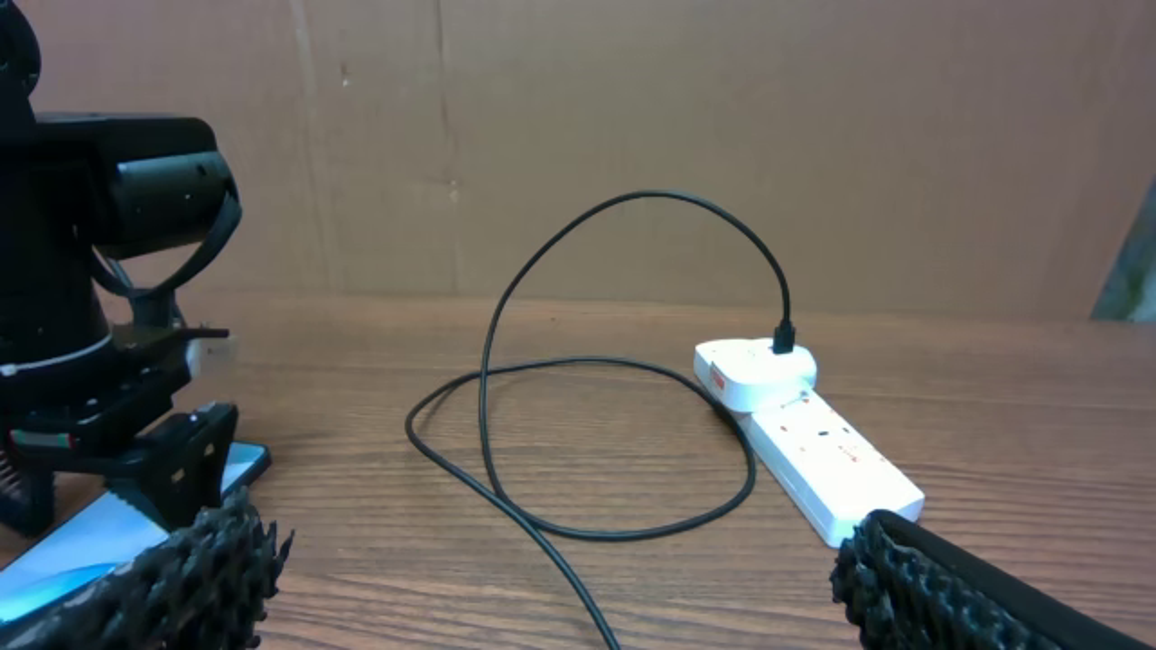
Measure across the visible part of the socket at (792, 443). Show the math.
Real size ≈ 5.9 cm
Opposite edges: (765, 465), (834, 412)
Size in pixels = √((834 - 765)² + (465 - 412)²) = 87 px
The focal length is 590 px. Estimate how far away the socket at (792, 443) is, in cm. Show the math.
Depth = focal length · real size / size in pixels = 590 · 5.9 / 87 = 40.0 cm
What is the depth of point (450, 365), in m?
0.507
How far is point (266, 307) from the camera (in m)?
0.616
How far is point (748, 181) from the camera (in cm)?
57.1
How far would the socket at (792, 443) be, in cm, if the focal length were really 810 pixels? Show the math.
Depth = focal length · real size / size in pixels = 810 · 5.9 / 87 = 54.9 cm
